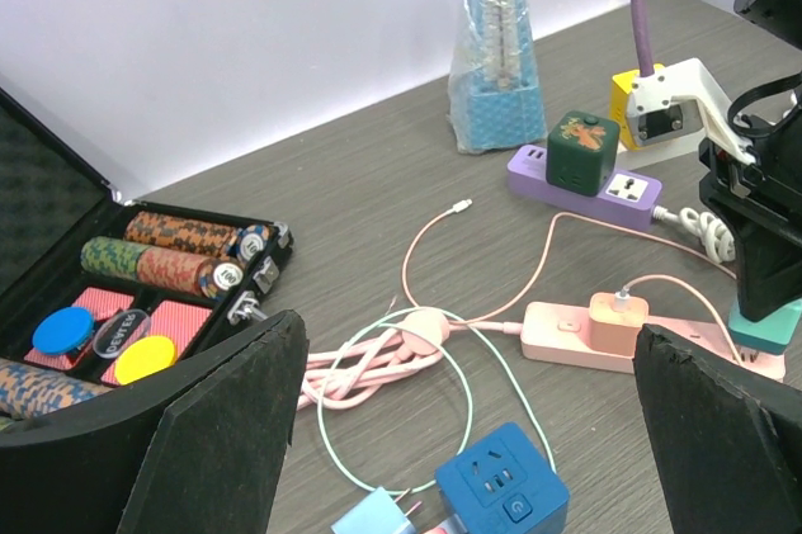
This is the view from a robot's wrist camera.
Query: If the pink power strip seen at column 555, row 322 must leave the photo by the nearest side, which way does it travel, right or left?
Result: Right
Query: If both were the same real size, which would look smaller in the photo: the pink power strip or the blue cube socket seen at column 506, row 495?
Result: The pink power strip
Query: To push the pink power strip aside, should the gripper travel along the right or left part of the frame?
Result: Right
Query: Pushing the blue cube socket in a straight line until it touches the plug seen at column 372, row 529: which way does the blue cube socket travel in the camera's view, right or left?
Result: Left
Query: Is the x-value of the blue cube socket larger than that of the plug in the image?
Result: Yes
Query: Scanning this photo from top to bottom, which do you reach first, the plug or the pink power strip?
Result: The pink power strip
